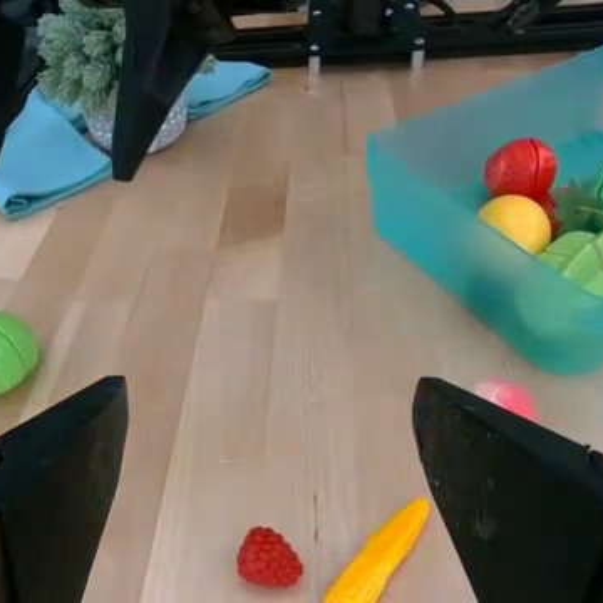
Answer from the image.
Right now, the red strawberry at pixel <270, 563> is 5.5 inches from the gripper tips.
The blue cloth at pixel <49, 166> is located 16.7 inches from the end effector's fingertips.
